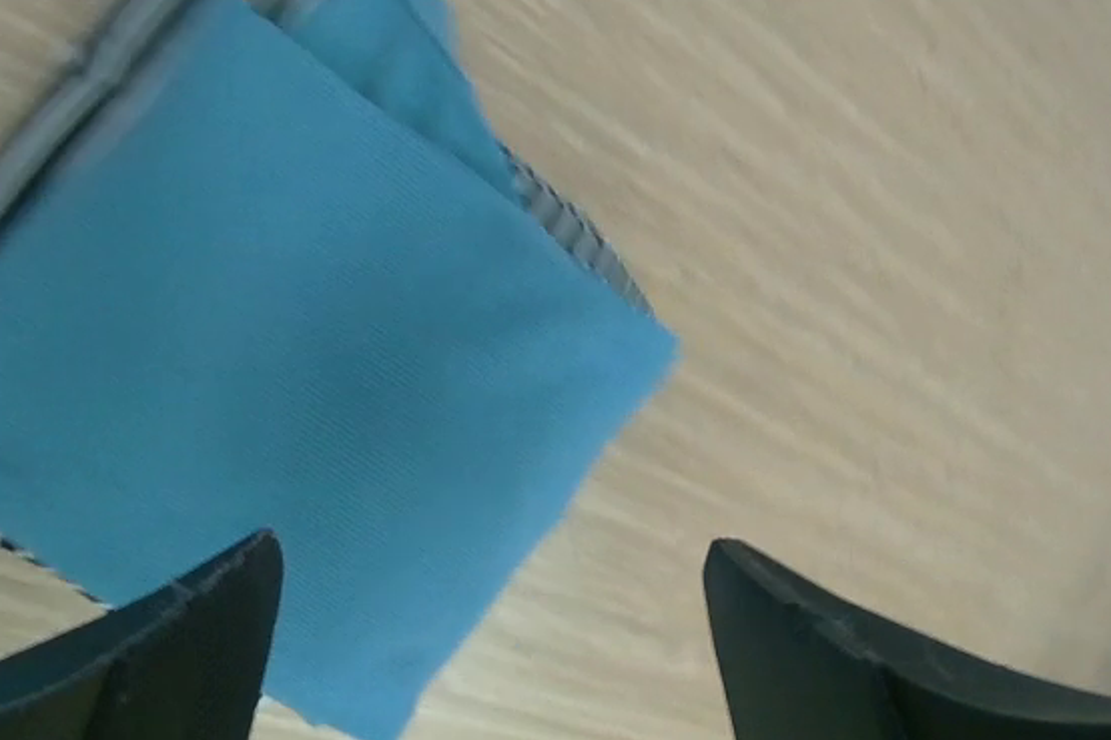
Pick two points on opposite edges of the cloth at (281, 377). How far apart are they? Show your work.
Actual size ≈ 16.3 cm
Endpoints: (36, 196), (523, 556)
Size in pixels = √((523 - 36)² + (556 - 196)²) = 606 px
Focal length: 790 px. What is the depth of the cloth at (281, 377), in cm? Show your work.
Distance from the camera = focal length · actual size / size in pixels = 790 · 16.3 / 606 = 21.2 cm
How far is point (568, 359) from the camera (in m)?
0.230
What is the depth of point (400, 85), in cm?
21.5
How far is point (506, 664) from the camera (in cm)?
31.0
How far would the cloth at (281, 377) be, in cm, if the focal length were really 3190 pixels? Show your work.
Distance from the camera = focal length · actual size / size in pixels = 3190 · 16.3 / 606 = 85.8 cm
